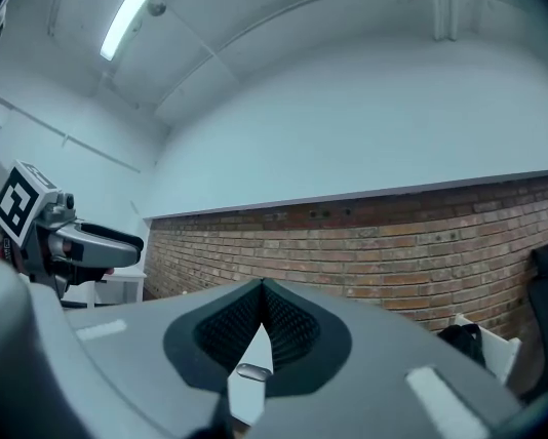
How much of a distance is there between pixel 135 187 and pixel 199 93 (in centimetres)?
169.0

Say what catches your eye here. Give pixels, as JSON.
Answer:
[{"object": "mouse", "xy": [252, 372]}]

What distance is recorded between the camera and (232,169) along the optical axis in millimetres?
1102

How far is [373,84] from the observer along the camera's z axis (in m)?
0.705

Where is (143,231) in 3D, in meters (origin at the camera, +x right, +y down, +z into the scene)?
(-1.941, 0.212, 1.880)

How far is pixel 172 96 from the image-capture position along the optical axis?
1.609m

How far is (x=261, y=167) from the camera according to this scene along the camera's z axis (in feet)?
3.196

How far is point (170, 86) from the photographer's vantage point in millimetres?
1475

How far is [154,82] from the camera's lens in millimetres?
1341

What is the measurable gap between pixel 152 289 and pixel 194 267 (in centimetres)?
100.0

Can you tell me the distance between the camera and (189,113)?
195.7cm

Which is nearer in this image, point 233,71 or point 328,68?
point 328,68

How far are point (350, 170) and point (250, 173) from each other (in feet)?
2.021

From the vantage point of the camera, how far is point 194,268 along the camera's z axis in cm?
126.5

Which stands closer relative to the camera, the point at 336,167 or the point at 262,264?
the point at 336,167

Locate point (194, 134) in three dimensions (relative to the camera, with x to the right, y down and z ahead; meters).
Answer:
(-0.992, -1.052, 1.629)

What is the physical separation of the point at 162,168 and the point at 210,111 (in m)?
1.096

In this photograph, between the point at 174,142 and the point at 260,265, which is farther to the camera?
the point at 174,142
